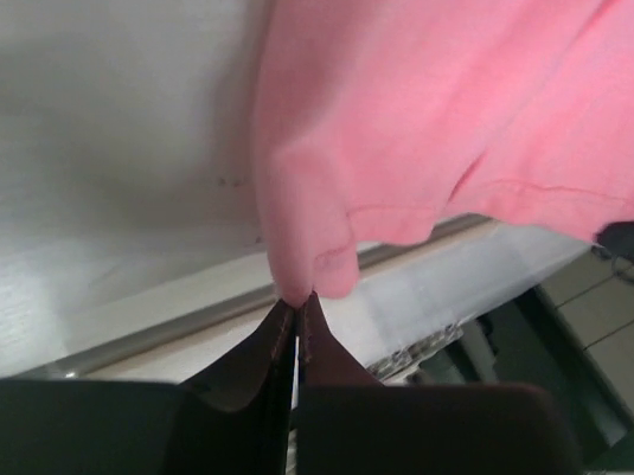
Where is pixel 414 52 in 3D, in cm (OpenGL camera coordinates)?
(2.2, 4.3, -10.8)

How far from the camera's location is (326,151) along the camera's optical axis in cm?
12.2

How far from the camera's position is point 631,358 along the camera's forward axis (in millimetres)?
2783

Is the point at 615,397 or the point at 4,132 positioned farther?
the point at 615,397

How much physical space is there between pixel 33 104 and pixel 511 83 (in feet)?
0.386

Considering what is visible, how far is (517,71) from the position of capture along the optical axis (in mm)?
128

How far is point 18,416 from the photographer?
0.105 ft

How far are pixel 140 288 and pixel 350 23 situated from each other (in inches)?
4.03

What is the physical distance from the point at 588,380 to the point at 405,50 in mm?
3347

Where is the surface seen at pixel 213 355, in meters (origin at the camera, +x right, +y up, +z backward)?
(-0.048, -0.055, -0.215)

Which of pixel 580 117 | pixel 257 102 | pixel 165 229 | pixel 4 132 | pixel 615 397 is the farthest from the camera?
pixel 615 397

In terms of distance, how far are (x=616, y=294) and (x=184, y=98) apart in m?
3.444

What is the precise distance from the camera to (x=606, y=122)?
0.587 ft

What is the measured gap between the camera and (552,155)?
0.188 metres

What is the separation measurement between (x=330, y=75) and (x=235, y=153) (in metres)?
0.029

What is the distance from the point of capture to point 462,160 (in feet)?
0.509

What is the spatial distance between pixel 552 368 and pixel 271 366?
10.890ft

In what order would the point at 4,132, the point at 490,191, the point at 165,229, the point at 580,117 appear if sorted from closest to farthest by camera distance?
the point at 4,132, the point at 165,229, the point at 580,117, the point at 490,191

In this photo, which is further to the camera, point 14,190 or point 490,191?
point 490,191

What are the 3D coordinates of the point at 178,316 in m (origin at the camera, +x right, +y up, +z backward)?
(-0.055, -0.031, -0.182)

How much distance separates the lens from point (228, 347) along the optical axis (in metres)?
0.214

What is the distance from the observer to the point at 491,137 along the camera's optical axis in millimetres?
153

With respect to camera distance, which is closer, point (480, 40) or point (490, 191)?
point (480, 40)
